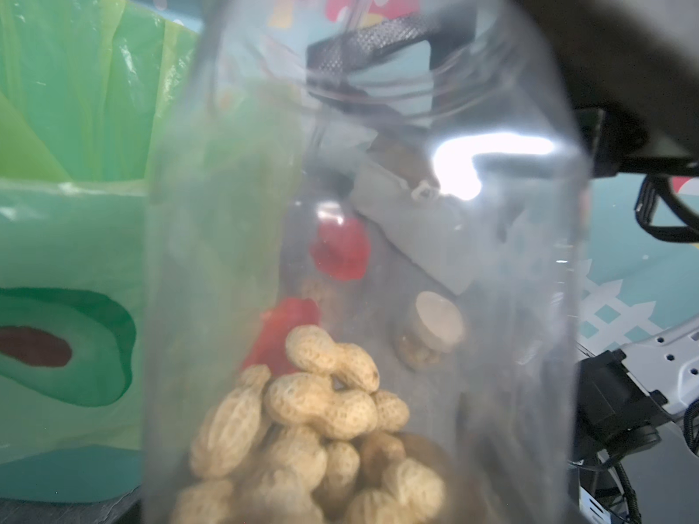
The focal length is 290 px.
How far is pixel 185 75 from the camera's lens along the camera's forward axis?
21.5 cm

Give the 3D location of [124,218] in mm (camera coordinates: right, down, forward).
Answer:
(-53, -10, 68)

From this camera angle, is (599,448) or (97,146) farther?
(599,448)

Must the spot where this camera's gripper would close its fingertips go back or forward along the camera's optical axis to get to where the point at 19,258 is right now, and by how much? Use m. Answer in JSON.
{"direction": "back", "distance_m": 0.033}

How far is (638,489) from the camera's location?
1.353 ft

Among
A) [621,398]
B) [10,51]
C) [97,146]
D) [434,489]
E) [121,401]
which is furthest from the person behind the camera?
[621,398]

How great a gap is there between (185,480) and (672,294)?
78.6cm

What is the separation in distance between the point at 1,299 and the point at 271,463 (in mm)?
73

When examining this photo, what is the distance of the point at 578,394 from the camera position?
354mm

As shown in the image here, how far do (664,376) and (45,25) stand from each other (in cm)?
59.6

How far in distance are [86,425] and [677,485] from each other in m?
0.725

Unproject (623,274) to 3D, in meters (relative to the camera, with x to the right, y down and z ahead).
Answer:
(0.524, 0.023, 0.566)

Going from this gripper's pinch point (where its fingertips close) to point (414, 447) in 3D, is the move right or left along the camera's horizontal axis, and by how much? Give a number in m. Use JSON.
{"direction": "right", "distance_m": 0.017}

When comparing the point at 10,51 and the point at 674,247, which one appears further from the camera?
the point at 674,247

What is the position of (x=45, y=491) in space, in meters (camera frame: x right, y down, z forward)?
(-0.194, 0.136, 0.188)

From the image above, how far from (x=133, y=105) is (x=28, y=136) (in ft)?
0.215

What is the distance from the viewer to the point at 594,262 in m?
0.580

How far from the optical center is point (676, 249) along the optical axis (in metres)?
0.518

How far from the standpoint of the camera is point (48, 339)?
0.261ft

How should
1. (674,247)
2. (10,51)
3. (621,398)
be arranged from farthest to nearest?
(674,247)
(621,398)
(10,51)

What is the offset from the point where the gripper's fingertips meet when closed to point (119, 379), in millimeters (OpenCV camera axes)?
(-77, -11, 2)

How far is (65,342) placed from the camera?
0.269 feet

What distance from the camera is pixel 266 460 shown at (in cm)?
6.8

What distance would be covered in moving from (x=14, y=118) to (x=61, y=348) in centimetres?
19.0

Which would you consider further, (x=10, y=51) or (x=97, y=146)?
(x=97, y=146)

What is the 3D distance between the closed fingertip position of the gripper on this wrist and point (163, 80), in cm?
24.9

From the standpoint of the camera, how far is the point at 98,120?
0.216m
